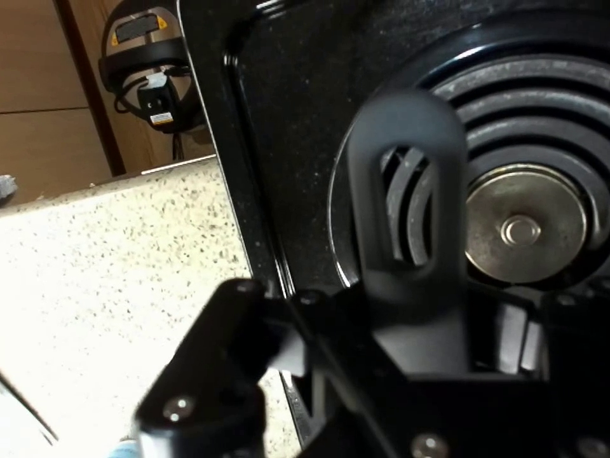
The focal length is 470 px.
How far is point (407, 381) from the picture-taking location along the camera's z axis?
3.42 inches

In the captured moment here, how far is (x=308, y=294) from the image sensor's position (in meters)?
0.128

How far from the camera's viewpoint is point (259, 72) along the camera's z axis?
23.4 centimetres

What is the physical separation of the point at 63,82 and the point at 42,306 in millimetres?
891

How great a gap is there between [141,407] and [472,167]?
0.171 metres

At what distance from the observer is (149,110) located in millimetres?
947

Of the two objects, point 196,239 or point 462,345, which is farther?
point 196,239

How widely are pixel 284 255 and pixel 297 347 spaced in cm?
14.4

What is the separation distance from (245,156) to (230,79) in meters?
0.039

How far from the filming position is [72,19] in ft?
3.845

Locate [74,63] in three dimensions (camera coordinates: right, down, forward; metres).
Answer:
(-0.563, -0.403, 1.156)

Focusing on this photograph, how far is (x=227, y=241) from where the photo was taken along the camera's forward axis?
12.84 inches

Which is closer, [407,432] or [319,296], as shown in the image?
[407,432]

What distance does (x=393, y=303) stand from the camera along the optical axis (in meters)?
0.139

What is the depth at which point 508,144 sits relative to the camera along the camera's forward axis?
202 mm

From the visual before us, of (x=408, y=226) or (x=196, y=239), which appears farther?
(x=196, y=239)

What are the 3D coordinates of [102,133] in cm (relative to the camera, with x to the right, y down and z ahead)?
(-51.8, -24.6, 121.3)
